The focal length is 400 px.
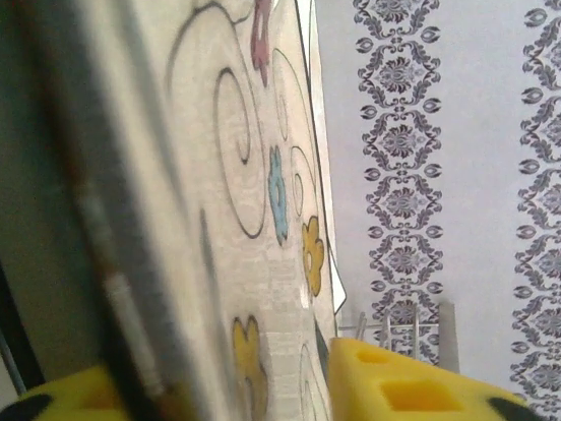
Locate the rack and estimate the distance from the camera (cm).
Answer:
[406, 328], 42.8 cm

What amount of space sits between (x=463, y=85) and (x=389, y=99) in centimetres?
6.2

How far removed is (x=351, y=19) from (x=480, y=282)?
0.901 ft

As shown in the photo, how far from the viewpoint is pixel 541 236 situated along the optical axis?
0.362 metres

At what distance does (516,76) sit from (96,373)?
37.5 centimetres

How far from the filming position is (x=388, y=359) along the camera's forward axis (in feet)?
0.258

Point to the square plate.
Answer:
[251,166]

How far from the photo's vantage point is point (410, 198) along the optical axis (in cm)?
38.9

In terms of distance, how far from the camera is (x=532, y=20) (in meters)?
0.320

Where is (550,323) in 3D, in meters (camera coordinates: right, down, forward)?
(0.253, 0.106, 0.381)

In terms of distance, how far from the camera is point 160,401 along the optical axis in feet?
0.205

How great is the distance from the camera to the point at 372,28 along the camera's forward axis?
357mm

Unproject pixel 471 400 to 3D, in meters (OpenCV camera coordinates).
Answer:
(0.031, 0.030, 0.065)

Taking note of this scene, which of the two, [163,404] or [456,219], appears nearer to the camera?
[163,404]

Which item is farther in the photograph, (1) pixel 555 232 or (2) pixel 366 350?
(1) pixel 555 232

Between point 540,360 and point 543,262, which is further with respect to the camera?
point 540,360

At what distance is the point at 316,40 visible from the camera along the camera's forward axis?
0.366 metres

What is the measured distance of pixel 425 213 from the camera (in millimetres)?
388

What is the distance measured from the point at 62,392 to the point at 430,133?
0.362 m
